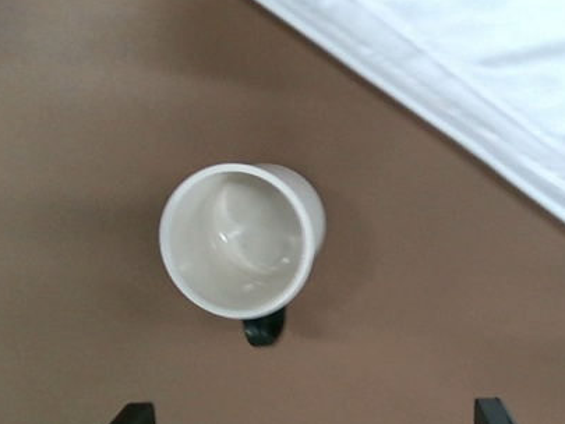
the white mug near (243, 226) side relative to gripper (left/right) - Left.
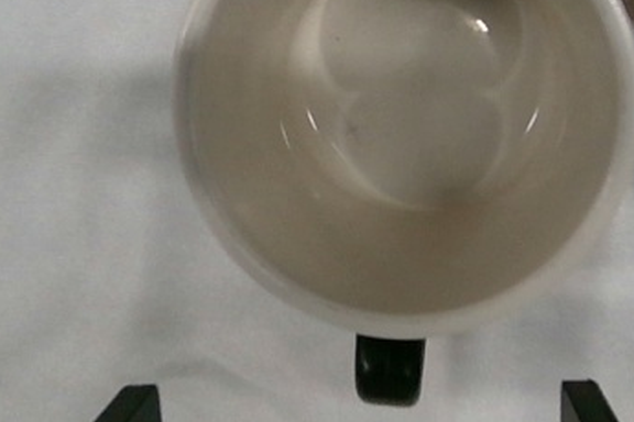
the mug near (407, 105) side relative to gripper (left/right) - Right.
